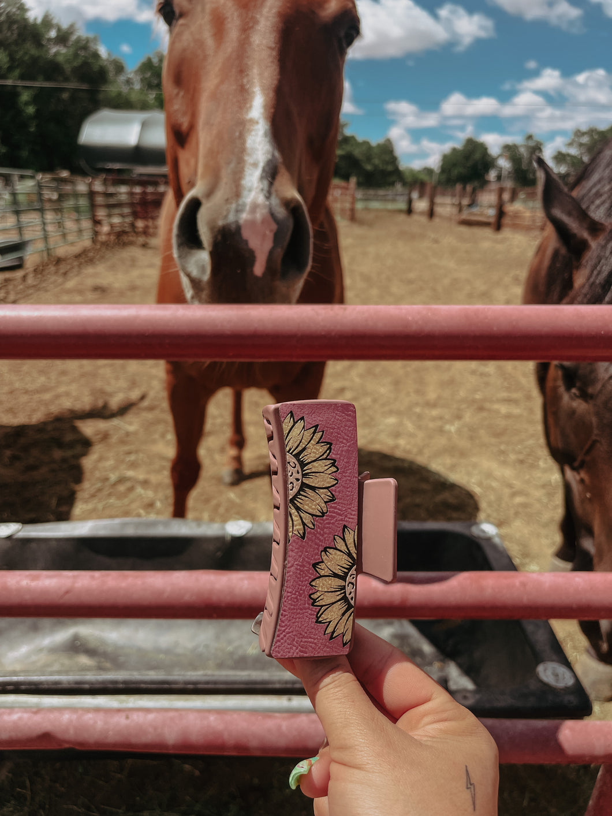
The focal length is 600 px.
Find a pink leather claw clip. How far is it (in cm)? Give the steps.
Location: (321, 529)
Edge pixels: (317, 654), (327, 400)
Size in pixels = sqrt((327 - 317)^2 + (654 - 400)^2) = 254 px
True size: about 10.2 cm
Distance from the camera = focal length * true size / size in pixels = 600 * 10.2 / 254 = 24.1 cm
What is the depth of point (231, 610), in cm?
32.4
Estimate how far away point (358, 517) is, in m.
0.247
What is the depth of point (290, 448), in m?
0.233
